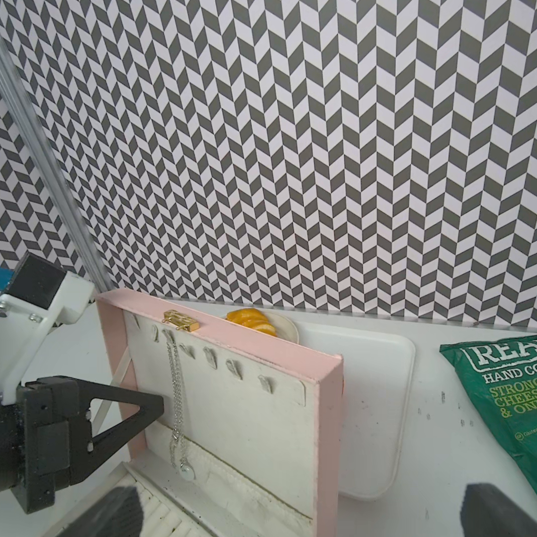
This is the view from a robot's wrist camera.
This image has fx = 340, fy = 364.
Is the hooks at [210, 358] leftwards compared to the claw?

yes

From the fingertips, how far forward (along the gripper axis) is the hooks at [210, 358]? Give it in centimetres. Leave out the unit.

13.9

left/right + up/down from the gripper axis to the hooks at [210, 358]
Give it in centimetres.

left by 5.5; down by 5.6

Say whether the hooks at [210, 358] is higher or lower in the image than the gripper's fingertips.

higher

